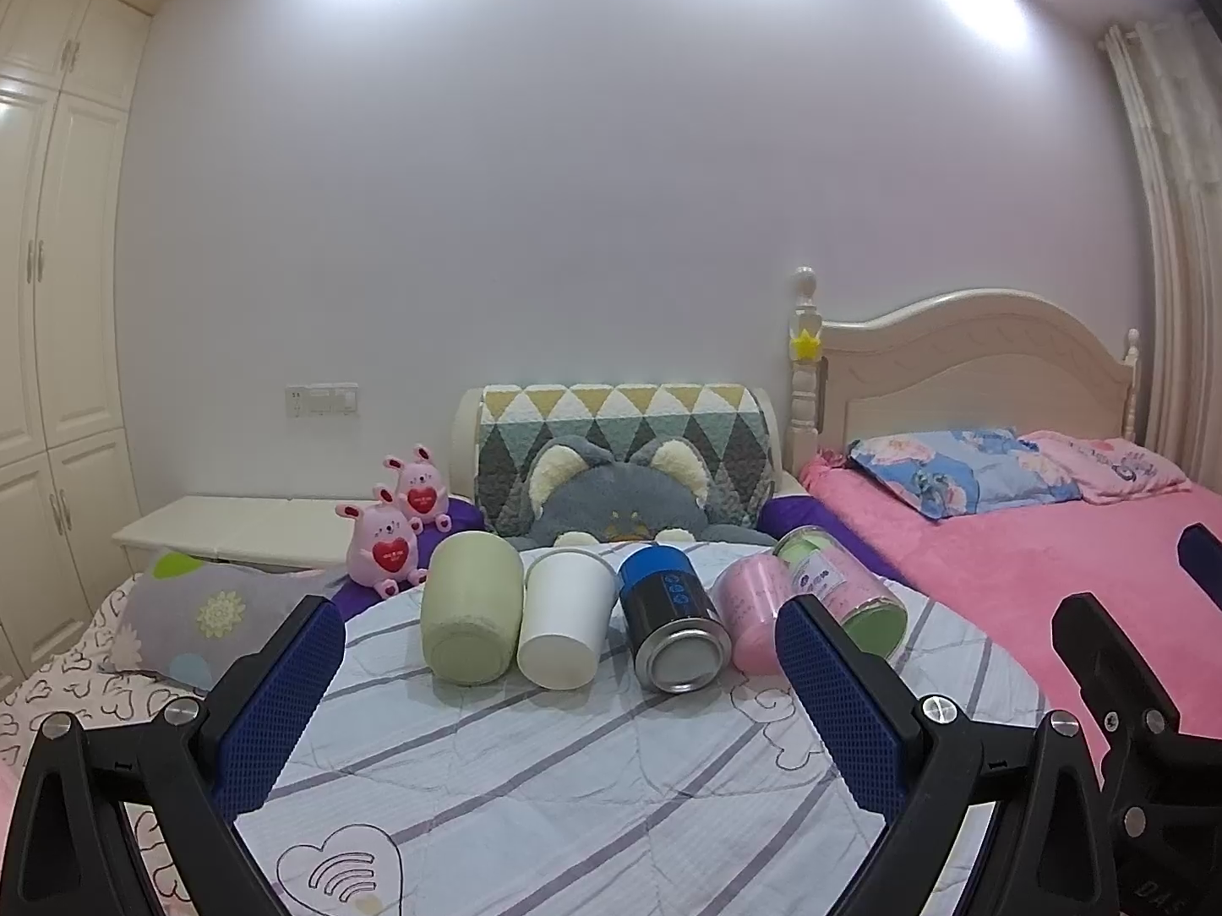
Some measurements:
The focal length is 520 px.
Q1. If the wrist camera were rolled a full turn about its viewing axis before the shot, which side of the blue can-like cup located at 674,629 would the green lid appear on, right or left?
A1. right

Q2. If you sort the white cup located at 566,620 and the green lid by negative x ascending, which is at index 0, the green lid or the white cup located at 566,620?
A2. the green lid

Q3. Were the white cup located at 566,620 and the pink cup located at 755,612 swapped, would the camera then see the white cup located at 566,620 to the left or right of the pink cup located at 755,612?
A3. right

